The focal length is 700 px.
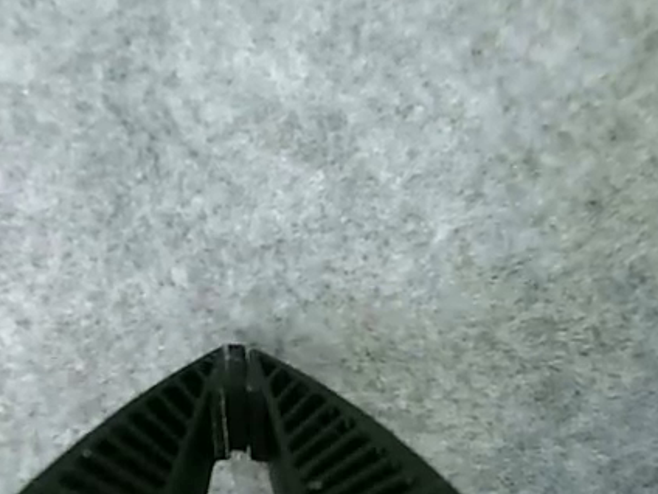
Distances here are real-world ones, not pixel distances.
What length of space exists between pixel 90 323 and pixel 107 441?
1.17 inches

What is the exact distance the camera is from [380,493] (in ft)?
0.296

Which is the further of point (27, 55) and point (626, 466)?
point (626, 466)

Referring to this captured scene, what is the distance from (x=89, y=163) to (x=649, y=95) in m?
0.091

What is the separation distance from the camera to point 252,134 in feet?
0.374

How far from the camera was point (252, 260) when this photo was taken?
0.394ft

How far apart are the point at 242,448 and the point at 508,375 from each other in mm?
50

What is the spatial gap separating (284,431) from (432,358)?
0.117 feet

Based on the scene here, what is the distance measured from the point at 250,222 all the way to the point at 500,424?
0.060 metres

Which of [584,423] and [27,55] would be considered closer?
[27,55]

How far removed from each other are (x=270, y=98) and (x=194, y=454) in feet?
0.184

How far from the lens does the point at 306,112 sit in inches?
4.48

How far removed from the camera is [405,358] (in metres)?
0.128

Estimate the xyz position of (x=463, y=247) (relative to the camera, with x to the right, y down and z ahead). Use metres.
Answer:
(0.023, 0.000, 0.123)

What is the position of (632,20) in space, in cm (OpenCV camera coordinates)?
(4.7, -3.5, 11.4)

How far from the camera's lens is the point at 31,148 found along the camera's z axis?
111 mm

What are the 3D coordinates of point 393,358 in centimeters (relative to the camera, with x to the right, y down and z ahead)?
(1.2, 2.0, 12.8)

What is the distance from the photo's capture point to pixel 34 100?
0.109 meters

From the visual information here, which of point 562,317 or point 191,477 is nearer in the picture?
point 191,477

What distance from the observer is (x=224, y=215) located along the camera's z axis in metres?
0.117

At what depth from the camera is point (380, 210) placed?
4.70 inches
